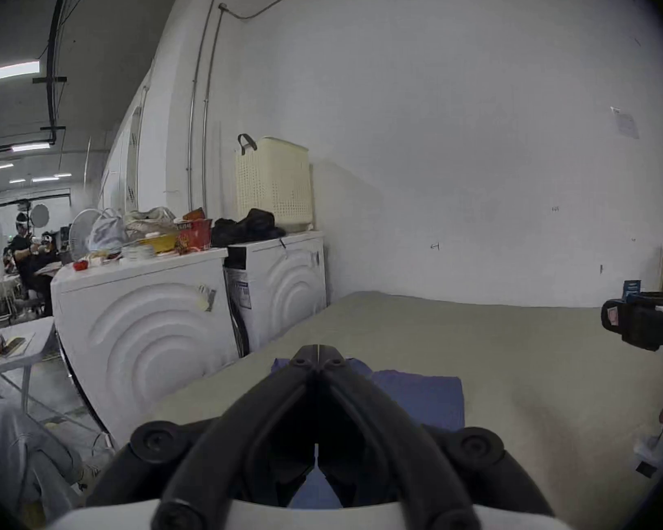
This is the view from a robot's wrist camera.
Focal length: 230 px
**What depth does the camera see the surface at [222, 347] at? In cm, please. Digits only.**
71.5

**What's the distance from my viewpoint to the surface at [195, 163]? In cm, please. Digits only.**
135.8

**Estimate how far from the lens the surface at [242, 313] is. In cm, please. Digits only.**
86.5

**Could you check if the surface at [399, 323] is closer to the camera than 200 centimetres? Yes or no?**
yes

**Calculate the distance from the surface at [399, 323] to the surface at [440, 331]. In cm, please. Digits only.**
16.6

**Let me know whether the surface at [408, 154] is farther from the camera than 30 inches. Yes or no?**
yes

